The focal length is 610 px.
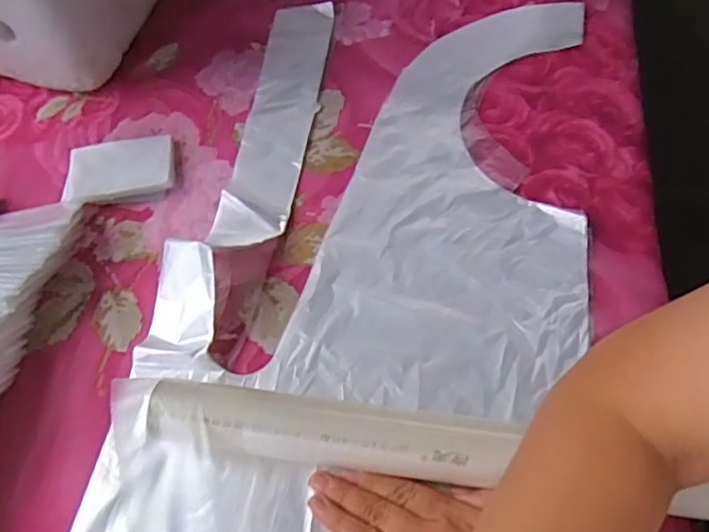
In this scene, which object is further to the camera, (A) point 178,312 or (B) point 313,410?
(A) point 178,312

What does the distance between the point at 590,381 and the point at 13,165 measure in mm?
504

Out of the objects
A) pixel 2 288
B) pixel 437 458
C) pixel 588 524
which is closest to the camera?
pixel 588 524

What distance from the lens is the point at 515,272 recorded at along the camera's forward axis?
44.2cm

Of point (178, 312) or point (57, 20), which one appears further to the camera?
point (57, 20)

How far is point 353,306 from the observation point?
0.437 metres

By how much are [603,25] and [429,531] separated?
0.489m

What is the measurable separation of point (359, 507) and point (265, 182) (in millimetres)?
264

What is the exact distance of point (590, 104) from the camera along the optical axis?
52.7cm

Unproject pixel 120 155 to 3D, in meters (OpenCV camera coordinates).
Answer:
(-0.199, -0.095, 0.518)

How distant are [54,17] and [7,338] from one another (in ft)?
0.918

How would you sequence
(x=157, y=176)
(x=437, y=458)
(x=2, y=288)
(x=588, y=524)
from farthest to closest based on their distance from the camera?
(x=157, y=176)
(x=2, y=288)
(x=437, y=458)
(x=588, y=524)

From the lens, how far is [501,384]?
1.304 feet

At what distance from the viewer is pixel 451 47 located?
0.565 m

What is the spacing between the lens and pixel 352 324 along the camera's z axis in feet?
1.412

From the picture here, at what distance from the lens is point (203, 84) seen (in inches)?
22.52

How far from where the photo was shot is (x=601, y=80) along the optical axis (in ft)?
1.780

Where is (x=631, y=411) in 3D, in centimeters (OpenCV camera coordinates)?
(11.0, 5.8, 24.1)

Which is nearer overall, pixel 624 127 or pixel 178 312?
pixel 178 312

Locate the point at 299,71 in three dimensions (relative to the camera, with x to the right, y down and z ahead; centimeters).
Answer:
(-5.1, -18.0, 56.3)

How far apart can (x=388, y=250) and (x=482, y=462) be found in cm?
17.4

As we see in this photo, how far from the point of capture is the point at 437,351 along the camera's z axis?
0.416 metres

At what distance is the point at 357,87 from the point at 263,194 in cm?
14.9
